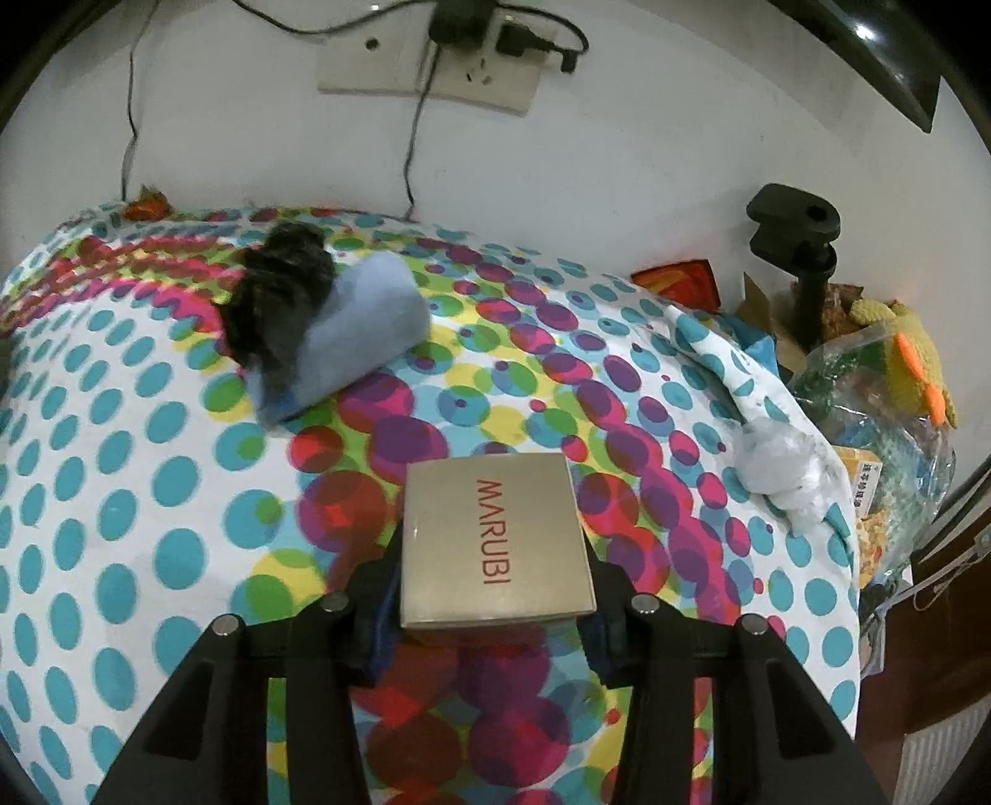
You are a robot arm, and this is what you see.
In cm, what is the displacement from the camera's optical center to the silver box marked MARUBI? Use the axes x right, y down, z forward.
0.1, 2.4, 8.6
